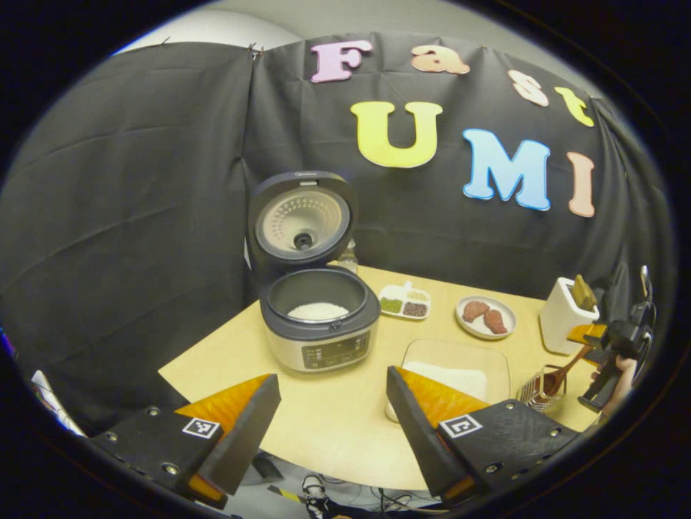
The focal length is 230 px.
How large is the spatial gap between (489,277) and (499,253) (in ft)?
0.410

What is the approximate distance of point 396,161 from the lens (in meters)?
0.797

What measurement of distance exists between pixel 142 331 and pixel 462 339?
1.176 meters

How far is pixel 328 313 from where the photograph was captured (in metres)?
0.579

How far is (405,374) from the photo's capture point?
0.414 ft

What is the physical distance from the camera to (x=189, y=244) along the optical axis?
0.810 m

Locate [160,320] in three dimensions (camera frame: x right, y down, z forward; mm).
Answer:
(-779, 289, 709)

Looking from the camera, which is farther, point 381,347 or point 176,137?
point 176,137

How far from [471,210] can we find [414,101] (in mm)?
543

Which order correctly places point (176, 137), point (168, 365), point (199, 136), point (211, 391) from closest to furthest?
point (211, 391), point (168, 365), point (176, 137), point (199, 136)

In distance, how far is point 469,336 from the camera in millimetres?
558

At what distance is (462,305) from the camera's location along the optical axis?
68.0cm

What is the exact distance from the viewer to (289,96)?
0.813 meters

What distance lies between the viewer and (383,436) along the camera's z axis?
29.7 cm

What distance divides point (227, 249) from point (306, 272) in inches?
24.17

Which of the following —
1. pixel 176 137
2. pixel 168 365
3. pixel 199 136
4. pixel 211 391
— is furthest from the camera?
pixel 199 136

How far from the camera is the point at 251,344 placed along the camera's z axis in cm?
53.6

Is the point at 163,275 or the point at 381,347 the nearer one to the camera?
the point at 381,347

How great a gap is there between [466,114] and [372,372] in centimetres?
102.2

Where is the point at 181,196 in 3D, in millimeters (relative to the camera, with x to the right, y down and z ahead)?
(-665, -301, 735)

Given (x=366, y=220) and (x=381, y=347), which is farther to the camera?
(x=366, y=220)

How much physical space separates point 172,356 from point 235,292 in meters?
0.506

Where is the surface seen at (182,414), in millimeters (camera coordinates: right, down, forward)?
(-76, 83, 63)
